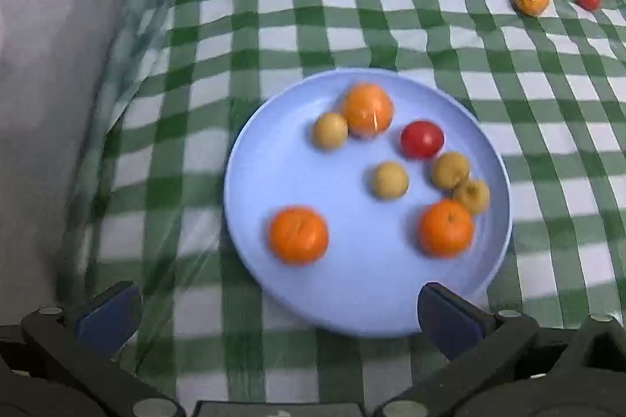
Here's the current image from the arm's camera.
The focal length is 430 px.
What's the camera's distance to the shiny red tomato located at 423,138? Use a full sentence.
Looking through the camera, the shiny red tomato located at 423,138 is about 11 inches away.
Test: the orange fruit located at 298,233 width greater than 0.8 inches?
Yes
